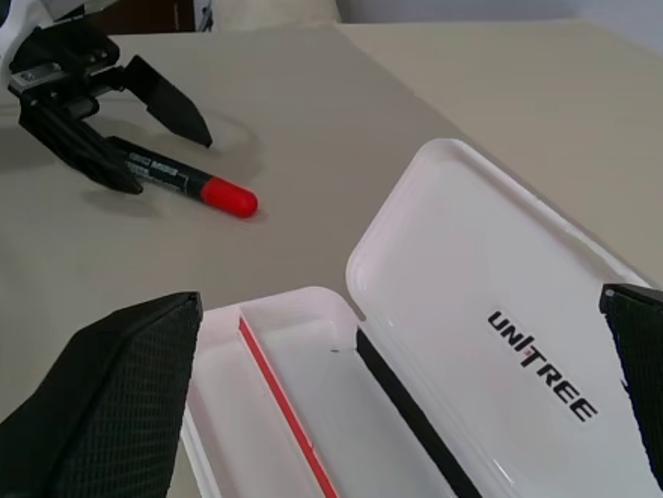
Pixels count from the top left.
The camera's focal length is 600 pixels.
### What's the camera's distance to the point at (85, 216)? (in centimeters) Format: JSON
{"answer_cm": 35}

### What's the camera's distance to the point at (311, 442)? (in centimeters) Format: JSON
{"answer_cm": 23}

### What's the camera's distance to the point at (567, 285)? (in centimeters) Format: JSON
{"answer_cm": 20}

### What's the camera's distance to the point at (190, 181)? (in centimeters) Format: JSON
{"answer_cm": 36}

### What's the camera's distance to the point at (329, 282)? (in centimeters) Format: JSON
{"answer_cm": 31}

### What's the camera's distance to the point at (80, 378)? (in centimeters) Format: JSON
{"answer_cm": 7}

### Estimate the camera's range to the point at (377, 344). (in centimeters) Format: JSON
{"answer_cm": 26}

### If you measured straight from the point at (311, 442) to the point at (190, 181) with a ruler, what would you get? (in centimeters) Format: JSON
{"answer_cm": 19}

